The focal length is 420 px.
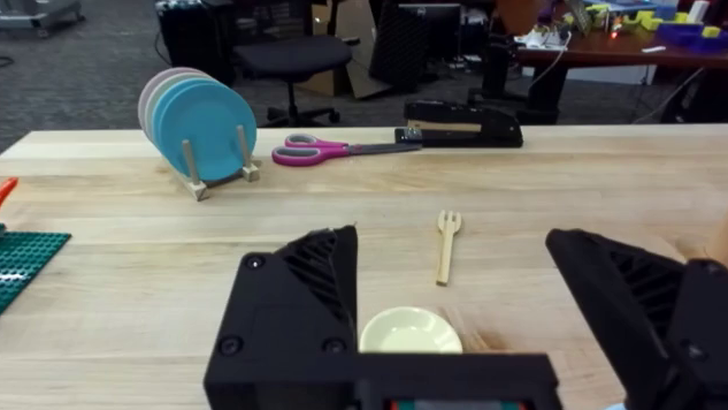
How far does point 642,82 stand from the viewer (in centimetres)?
315.6

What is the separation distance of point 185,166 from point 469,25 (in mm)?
3375

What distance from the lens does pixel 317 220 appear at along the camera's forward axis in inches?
18.67

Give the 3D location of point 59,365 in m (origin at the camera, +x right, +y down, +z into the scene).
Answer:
(-0.241, 0.127, 0.326)

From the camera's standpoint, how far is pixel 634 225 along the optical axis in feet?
1.54

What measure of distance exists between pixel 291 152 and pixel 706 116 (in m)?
2.42

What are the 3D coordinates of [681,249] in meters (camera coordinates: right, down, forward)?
(0.329, 0.046, 0.438)

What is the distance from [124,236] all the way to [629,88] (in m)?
3.62

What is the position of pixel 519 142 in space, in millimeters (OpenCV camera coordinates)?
(224, -90, 609)

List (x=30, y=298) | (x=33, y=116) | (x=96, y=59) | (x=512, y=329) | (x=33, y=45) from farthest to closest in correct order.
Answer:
(x=33, y=45), (x=96, y=59), (x=33, y=116), (x=30, y=298), (x=512, y=329)

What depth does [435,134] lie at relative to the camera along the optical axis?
0.61m

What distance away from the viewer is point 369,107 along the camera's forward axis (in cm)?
287.6

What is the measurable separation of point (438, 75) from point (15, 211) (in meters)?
3.22

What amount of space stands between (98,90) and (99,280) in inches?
127.56

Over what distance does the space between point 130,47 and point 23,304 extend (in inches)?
165.37

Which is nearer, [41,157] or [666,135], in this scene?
[41,157]

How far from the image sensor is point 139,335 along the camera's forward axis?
0.35 meters

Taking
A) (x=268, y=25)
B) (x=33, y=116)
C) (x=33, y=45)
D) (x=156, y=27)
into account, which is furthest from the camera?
(x=156, y=27)

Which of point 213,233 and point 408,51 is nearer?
point 213,233

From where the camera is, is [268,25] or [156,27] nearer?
[268,25]

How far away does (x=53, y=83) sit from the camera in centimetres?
312.0

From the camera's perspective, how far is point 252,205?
19.52 inches

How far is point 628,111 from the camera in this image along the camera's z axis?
2810 millimetres
